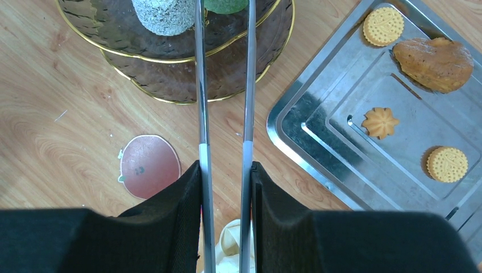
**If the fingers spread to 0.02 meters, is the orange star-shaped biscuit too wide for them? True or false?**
True

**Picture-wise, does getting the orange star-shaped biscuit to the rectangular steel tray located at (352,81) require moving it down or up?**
Up

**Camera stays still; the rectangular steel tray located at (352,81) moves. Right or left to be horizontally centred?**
Left

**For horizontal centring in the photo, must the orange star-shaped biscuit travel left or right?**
Left

